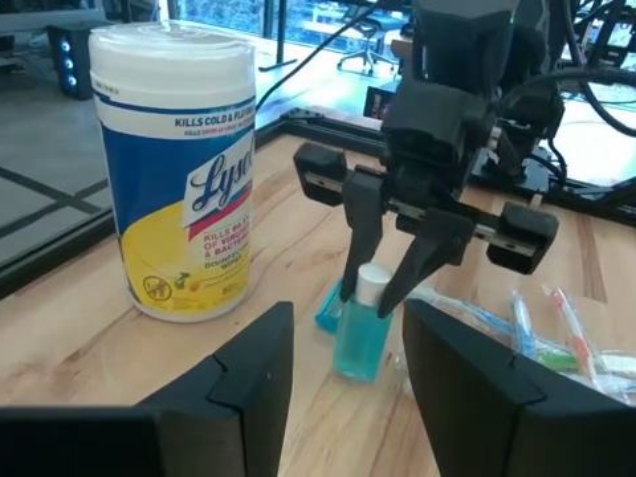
What distance is pixel <494, 312> from the camera at? A rough figure will do.
approx. 0.41 m
Estimate depth: the teal bottle at <361, 339>. A rough figure will do.
approx. 0.30 m
Please report the distance between the lens and pixel <96, 88>. A rough figure will do.
approx. 0.26 m
